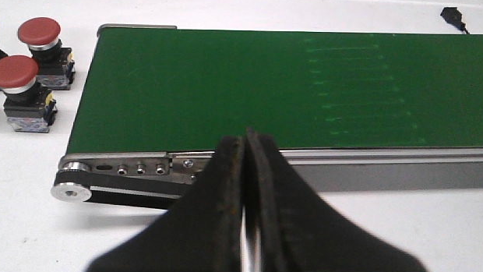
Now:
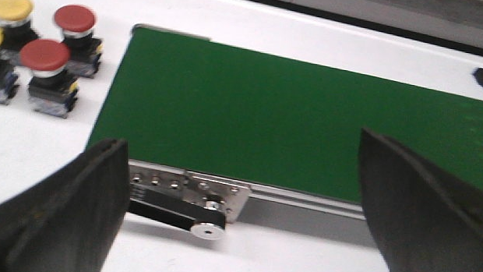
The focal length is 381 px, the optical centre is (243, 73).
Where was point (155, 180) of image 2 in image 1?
[140, 168]
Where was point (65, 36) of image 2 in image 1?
[32, 50]
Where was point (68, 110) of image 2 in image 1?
[48, 123]
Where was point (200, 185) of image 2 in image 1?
[185, 164]
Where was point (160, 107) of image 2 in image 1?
[135, 101]
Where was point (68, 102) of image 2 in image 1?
[46, 115]
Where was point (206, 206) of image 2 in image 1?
hidden
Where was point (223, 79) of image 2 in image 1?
[195, 63]
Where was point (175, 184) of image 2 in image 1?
[160, 168]
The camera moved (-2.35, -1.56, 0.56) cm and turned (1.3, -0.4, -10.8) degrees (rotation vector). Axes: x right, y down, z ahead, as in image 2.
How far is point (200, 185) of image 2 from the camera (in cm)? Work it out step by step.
Same point in image 1: (185, 164)
Lens distortion: small
Corrected for the turn = (185, 164) rotated by (-1.3, 0.4, 10.8) degrees = (171, 161)
Disparity in x = 171 - 200 = -29 px
Pixels from centre = 171 - 243 = -72 px
Depth = (focal length * move right - pixels from centre * move ahead) / disparity = (381 * (-2.35) - (-72) * 0.56) / (-29) = (-895.35 - (-40.32)) / (-29) = -855.03 / (-29) = 29.5 cm
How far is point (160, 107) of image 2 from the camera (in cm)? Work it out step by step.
Same point in image 1: (135, 101)
Lens distortion: small
Corrected for the turn = (135, 101) rotated by (-1.3, 0.4, 10.8) degrees = (134, 89)
Disparity in x = 134 - 160 = -26 px
Pixels from centre = 134 - 243 = -109 px
Depth = (focal length * move right - pixels from centre * move ahead) / disparity = (381 * (-2.35) - (-109) * 0.56) / (-26) = (-895.35 - (-61.04)) / (-26) = -834.31 / (-26) = 32.1 cm
